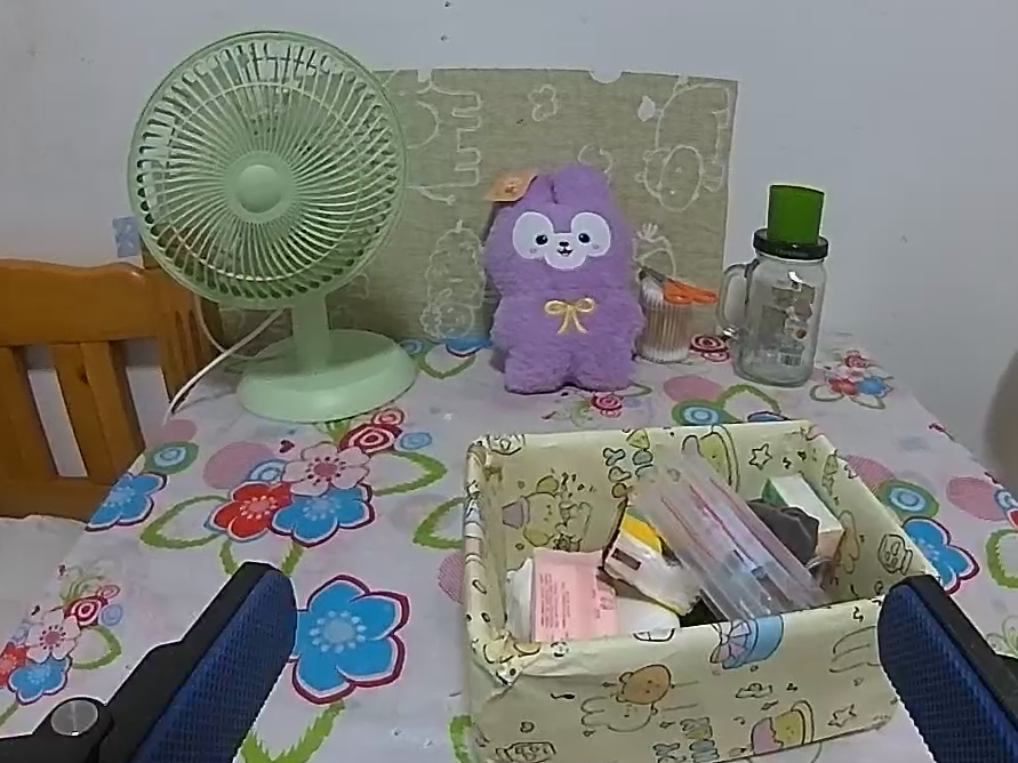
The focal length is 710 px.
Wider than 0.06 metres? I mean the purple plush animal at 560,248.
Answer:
Yes
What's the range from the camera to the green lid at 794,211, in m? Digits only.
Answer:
0.607
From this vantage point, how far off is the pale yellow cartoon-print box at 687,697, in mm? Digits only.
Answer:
248
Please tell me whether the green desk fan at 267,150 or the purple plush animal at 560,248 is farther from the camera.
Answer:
purple plush animal
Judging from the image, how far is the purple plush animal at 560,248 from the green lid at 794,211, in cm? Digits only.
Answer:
21.7
